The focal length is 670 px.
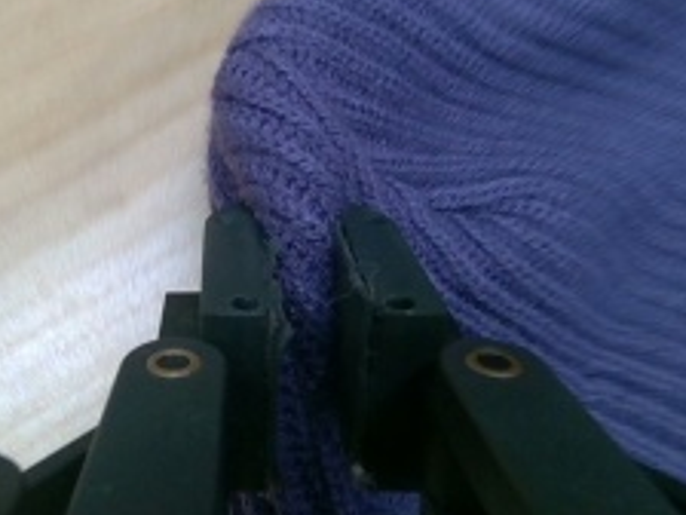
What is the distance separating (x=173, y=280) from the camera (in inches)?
5.63

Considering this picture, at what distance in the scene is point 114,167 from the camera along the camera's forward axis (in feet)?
0.48

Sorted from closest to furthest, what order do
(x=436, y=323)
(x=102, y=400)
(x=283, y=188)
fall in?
1. (x=436, y=323)
2. (x=283, y=188)
3. (x=102, y=400)

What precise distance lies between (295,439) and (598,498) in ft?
0.15

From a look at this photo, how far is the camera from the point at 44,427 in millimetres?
132

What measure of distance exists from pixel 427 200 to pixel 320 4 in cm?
4.7

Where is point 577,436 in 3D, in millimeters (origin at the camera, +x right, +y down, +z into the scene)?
(20, 16, 64)

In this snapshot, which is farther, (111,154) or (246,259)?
(111,154)

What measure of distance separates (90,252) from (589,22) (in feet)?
0.42

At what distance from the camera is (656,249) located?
16.1cm

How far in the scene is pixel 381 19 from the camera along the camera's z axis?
140mm

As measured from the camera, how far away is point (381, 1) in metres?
0.14

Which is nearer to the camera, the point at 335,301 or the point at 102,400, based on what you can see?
the point at 335,301

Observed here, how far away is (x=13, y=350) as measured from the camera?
13.3 cm

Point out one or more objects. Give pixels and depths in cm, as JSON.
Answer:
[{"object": "ribbed knit", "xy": [558, 96], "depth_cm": 16.6}]

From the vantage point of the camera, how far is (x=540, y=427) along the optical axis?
66 millimetres

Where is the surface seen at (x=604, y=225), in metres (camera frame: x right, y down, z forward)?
(0.055, -0.007, 0.154)
